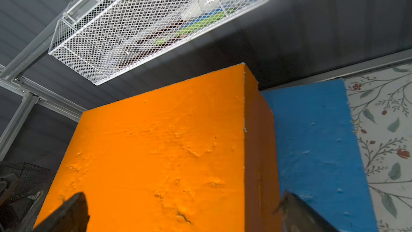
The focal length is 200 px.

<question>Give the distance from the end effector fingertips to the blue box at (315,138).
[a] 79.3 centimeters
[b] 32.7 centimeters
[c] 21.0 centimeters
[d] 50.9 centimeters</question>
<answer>c</answer>
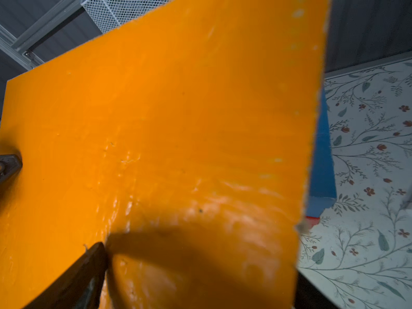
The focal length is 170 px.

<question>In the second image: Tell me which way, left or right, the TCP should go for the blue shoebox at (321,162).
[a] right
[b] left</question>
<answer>a</answer>
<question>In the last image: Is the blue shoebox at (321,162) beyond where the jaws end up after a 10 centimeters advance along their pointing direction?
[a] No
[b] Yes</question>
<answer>b</answer>
